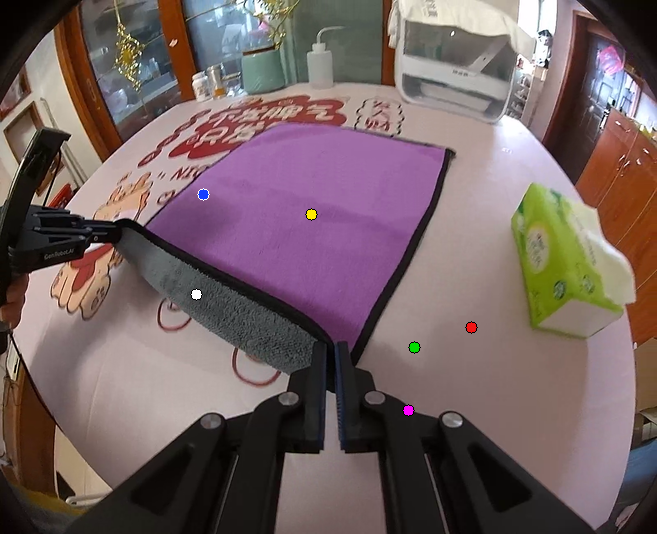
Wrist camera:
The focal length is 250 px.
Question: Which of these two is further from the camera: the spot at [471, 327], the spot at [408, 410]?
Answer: The spot at [471, 327].

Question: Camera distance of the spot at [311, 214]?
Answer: 23.5 cm.

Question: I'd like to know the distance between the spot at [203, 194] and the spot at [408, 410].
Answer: 30.5 cm.

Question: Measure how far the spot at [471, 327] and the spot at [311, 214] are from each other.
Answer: 17.5 cm.

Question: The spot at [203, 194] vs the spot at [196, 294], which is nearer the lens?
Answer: The spot at [196, 294].

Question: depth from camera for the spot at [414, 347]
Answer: 16.8 cm.

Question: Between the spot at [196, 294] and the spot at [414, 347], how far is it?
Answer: 16.4 cm.

